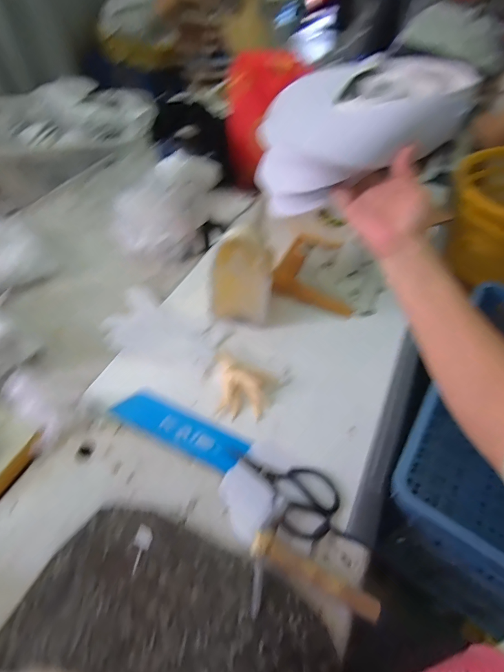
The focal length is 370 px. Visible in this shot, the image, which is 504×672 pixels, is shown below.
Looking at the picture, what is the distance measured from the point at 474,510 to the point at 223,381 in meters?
0.647

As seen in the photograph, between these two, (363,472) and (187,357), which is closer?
(363,472)

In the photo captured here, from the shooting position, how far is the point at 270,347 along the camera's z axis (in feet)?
2.280

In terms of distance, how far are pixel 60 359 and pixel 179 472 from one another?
11.54 inches

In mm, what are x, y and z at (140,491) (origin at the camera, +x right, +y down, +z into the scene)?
(-167, 233, 556)

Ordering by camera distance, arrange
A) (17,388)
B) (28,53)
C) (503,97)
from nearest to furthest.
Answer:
(17,388), (503,97), (28,53)

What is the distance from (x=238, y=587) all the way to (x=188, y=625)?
0.235 ft

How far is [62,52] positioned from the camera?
196.8 centimetres

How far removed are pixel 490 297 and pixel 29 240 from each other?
106.8cm

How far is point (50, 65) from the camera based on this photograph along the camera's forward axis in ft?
6.280

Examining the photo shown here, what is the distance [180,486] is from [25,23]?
2.303 m

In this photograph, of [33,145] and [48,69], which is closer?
[33,145]

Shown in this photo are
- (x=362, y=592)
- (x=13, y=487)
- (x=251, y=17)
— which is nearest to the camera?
(x=362, y=592)

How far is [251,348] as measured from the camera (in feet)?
2.297

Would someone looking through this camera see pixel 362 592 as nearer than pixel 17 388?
Yes

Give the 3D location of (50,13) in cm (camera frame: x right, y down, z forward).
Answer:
(-101.9, -162.6, 187.3)

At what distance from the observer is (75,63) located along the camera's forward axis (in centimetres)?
205.0

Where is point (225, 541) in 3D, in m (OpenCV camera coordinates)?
(-0.036, 0.282, 0.508)

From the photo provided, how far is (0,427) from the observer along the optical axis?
56.5cm

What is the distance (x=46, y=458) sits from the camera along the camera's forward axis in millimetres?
581

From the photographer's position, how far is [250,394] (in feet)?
2.083

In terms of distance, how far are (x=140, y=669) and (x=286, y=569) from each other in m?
0.199

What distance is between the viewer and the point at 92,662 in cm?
41.8
